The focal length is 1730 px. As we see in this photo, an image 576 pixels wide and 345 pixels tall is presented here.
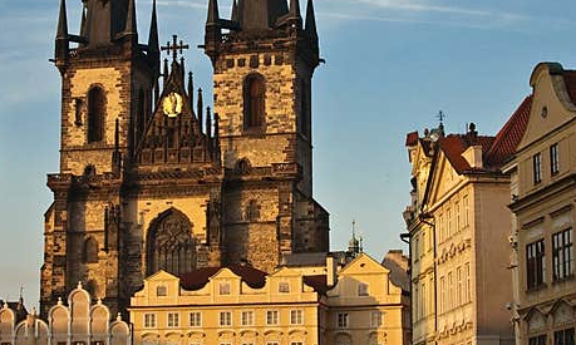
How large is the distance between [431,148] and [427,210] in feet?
9.71

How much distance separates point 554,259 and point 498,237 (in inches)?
316

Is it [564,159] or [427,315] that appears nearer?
[564,159]

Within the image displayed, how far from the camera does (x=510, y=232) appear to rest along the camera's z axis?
164ft

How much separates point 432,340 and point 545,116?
576 inches

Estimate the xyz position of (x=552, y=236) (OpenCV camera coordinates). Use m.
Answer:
(6.52, 1.57, 42.83)

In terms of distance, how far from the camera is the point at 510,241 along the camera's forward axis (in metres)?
48.6

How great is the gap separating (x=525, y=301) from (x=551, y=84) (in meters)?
5.75

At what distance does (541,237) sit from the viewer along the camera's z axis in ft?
143

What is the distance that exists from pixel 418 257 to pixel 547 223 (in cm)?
1686

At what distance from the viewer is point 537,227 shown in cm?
4394

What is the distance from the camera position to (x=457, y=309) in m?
52.8

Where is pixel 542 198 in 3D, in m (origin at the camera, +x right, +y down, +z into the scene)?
(6.37, 0.66, 43.48)

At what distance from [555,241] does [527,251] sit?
213 cm

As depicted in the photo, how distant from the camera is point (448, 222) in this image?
54559mm

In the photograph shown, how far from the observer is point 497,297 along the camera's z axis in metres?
50.3

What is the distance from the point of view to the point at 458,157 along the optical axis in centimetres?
5315

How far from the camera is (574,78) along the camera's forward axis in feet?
146

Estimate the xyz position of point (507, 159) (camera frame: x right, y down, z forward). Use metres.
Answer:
(6.25, -0.36, 49.38)
